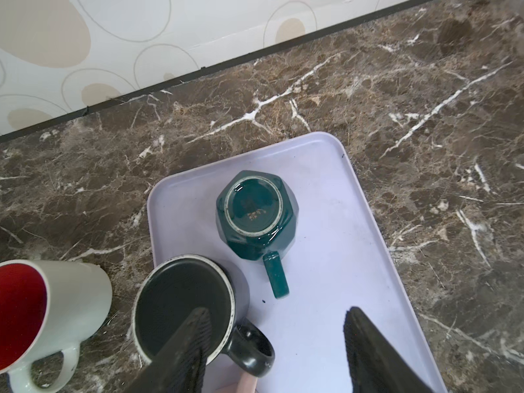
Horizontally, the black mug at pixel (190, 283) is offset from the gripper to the left.
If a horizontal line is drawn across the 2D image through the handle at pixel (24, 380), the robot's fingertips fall above it.
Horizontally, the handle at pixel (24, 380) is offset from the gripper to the left.
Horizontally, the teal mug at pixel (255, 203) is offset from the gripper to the left.
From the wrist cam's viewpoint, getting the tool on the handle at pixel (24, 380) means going down.
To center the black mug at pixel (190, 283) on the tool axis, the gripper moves 6.6 cm to the left and 4.8 cm down.
